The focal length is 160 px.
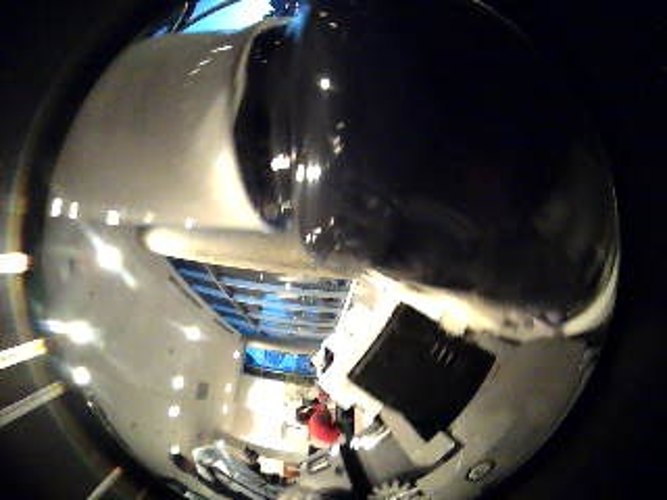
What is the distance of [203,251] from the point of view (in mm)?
1669

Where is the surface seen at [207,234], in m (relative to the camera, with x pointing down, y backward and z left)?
(-0.150, -1.645, 1.571)

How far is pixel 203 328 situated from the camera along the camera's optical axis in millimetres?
3586

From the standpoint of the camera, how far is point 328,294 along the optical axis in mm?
3551

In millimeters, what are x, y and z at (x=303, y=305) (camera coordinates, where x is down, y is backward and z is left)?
(1648, -4204, 818)

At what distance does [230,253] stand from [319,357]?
161.2 centimetres

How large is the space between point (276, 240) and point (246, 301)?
3372 millimetres

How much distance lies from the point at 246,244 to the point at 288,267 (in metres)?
0.544

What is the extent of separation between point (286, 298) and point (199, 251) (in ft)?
9.419

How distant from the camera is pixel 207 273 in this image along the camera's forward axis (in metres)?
3.405

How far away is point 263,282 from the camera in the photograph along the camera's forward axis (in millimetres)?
3523

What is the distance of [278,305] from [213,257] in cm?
289.3

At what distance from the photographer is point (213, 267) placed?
318.7 cm

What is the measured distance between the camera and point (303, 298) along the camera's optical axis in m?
4.137

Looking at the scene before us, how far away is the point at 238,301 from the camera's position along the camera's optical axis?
4029 mm

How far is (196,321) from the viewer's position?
133.41 inches

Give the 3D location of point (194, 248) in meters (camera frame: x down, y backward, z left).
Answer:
(0.035, -1.660, 1.824)
